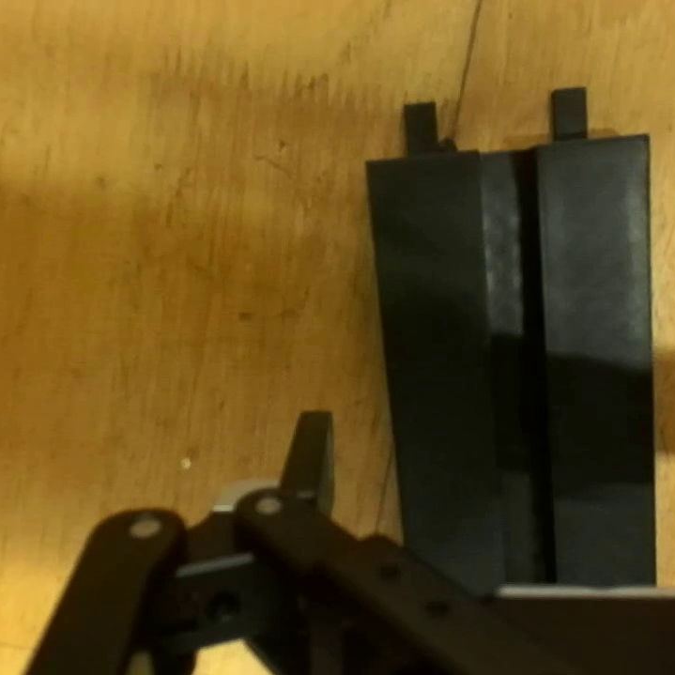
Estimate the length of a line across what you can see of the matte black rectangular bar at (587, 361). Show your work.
Actual size ≈ 2.4 cm
Endpoints: (546, 362), (651, 360)
Size in pixels = √((651 − 546)² + (362 − 360)²) = 105 px
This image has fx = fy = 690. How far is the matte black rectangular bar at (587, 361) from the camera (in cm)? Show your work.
Depth = focal length × actual size / size in pixels = 690 × 2.4 / 105 = 15.8 cm
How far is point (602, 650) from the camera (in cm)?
8.6
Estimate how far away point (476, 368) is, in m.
0.160
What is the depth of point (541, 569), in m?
0.177
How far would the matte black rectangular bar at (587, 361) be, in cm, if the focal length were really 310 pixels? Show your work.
Depth = focal length × actual size / size in pixels = 310 × 2.4 / 105 = 7.1 cm
